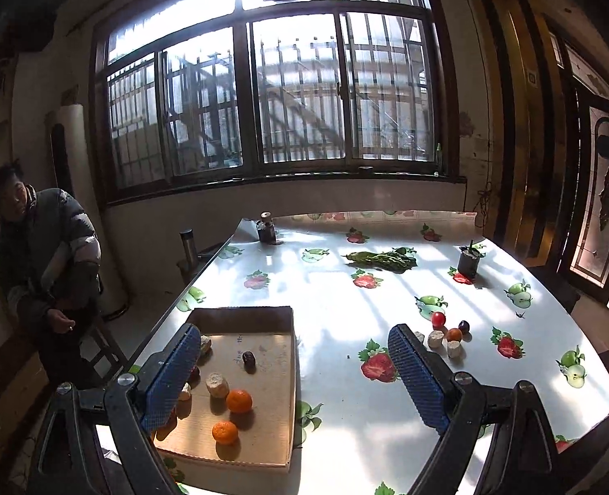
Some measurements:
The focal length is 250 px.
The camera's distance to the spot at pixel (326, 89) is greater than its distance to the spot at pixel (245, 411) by 100.3 centimeters.
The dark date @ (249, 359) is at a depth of 34.8 centimeters.
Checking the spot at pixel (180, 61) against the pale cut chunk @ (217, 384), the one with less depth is the pale cut chunk @ (217, 384).
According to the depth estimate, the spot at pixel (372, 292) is 51.5 centimeters from the camera.
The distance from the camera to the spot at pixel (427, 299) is 47.4 centimeters.
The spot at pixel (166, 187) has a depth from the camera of 152.3 centimeters.
